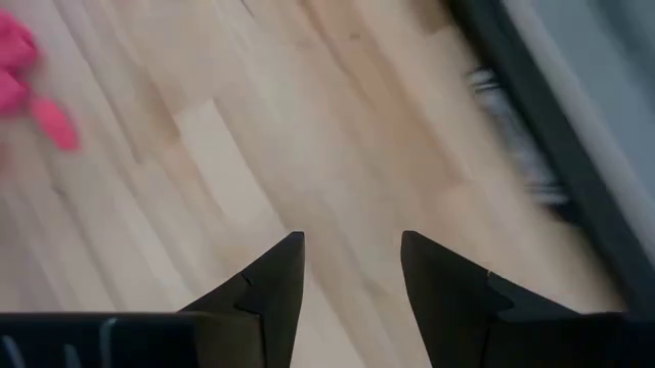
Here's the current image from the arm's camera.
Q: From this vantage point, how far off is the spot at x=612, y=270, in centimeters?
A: 16.3 centimeters
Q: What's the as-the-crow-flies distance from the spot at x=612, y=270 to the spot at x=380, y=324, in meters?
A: 0.119 meters
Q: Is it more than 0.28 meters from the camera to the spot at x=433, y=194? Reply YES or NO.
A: NO
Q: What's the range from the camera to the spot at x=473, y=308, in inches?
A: 2.6 inches
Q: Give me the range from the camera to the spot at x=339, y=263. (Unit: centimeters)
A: 16.5 centimeters
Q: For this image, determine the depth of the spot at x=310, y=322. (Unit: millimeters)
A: 163 millimeters
